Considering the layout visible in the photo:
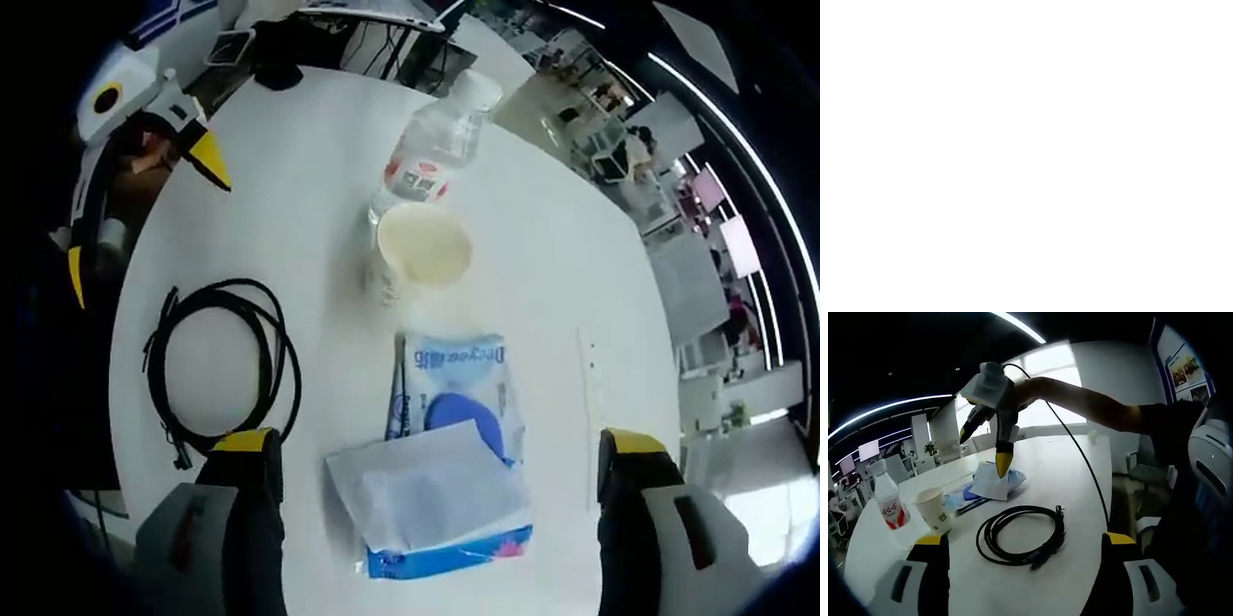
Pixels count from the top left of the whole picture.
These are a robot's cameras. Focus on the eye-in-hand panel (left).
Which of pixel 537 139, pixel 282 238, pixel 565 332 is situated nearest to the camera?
pixel 282 238

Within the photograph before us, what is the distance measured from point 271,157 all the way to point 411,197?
18.8cm

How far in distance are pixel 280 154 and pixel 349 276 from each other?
17.8 cm

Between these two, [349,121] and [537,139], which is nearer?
[349,121]

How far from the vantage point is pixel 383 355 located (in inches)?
9.02

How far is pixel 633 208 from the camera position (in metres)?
2.507

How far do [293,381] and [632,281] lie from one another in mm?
730

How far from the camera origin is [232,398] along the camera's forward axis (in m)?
0.158

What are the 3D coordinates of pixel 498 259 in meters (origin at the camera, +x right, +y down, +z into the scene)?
(0.077, -0.066, 0.331)

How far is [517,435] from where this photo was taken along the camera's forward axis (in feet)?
0.793

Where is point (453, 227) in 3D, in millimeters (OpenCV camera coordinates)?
(14, -64, 199)

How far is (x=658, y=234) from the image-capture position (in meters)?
2.436

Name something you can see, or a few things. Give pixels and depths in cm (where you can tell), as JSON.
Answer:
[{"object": "paper cup", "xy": [420, 247], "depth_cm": 20.3}, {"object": "coiled black cable", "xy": [266, 372]}, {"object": "clear water bottle", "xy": [430, 148]}, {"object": "white table", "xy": [256, 192], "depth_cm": 21.2}, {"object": "blue tissue pack", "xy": [448, 555]}]

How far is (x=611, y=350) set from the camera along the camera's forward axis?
41.1cm

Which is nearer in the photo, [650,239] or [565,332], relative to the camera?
[565,332]

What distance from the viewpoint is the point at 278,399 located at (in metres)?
0.176

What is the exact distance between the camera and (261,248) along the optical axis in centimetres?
20.3

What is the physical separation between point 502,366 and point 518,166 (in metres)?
0.390
